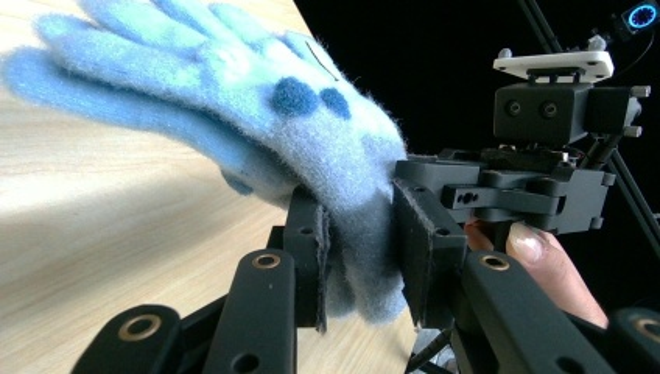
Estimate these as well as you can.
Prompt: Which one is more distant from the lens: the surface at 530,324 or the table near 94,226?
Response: The table near 94,226

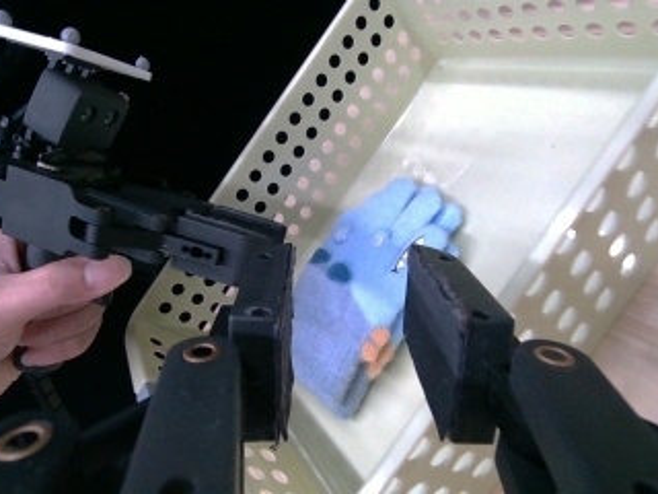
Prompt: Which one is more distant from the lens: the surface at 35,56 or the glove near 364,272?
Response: The surface at 35,56

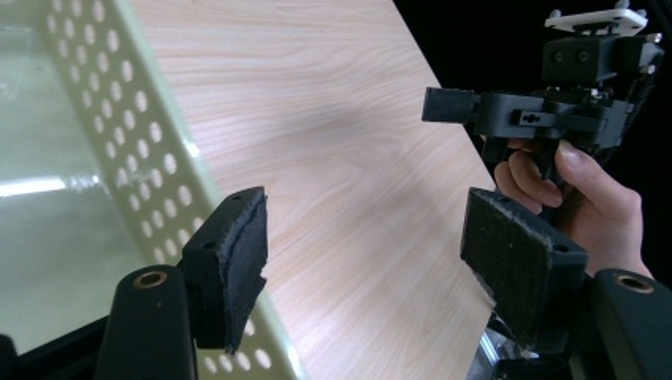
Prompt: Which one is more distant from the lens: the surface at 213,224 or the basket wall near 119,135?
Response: The basket wall near 119,135

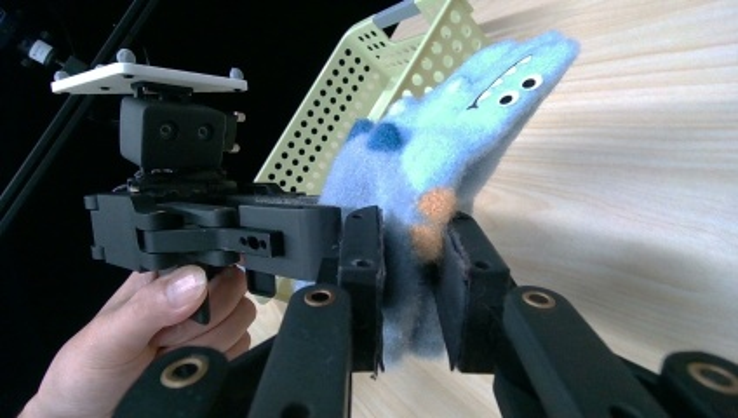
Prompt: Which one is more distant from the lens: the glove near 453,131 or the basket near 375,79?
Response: The basket

